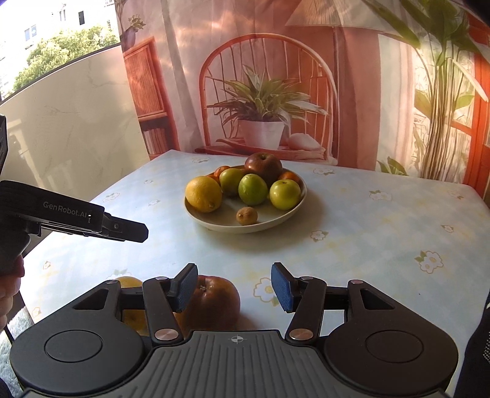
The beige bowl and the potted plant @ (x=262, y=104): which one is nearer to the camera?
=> the beige bowl
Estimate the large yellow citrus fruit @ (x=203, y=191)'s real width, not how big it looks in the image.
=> approximately 0.052 m
